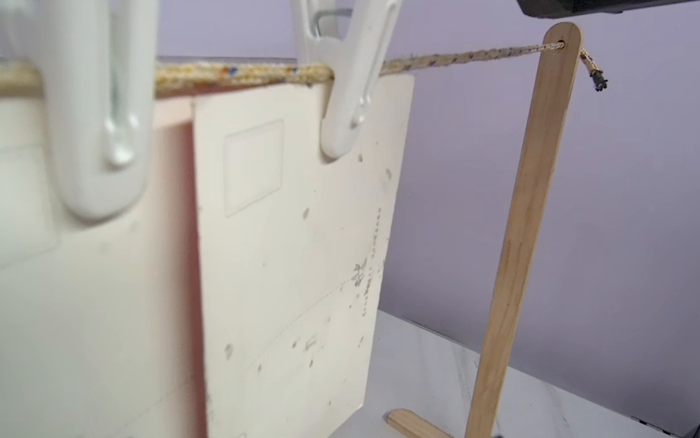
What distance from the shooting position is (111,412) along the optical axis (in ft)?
0.253

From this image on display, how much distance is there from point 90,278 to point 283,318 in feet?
0.210

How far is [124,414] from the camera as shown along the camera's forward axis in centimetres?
8.0

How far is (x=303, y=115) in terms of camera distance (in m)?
0.106

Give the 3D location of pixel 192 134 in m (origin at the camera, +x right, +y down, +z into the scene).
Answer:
(-0.029, -0.015, 0.077)

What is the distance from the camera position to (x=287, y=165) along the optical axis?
4.18 inches

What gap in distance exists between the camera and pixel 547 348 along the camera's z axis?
2.410 feet

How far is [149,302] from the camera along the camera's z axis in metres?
0.078

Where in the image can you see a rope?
(250, 72)

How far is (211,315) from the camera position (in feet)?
0.311

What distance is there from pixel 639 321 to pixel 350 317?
668 millimetres

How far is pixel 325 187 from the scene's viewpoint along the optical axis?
4.91 inches

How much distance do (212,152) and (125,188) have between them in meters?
0.021

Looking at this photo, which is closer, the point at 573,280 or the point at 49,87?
the point at 49,87

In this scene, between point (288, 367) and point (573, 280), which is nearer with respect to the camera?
point (288, 367)

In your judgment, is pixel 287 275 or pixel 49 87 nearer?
pixel 49 87

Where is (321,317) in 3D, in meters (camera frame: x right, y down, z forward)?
(-0.010, 0.032, 0.144)

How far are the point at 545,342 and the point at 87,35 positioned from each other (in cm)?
80.5
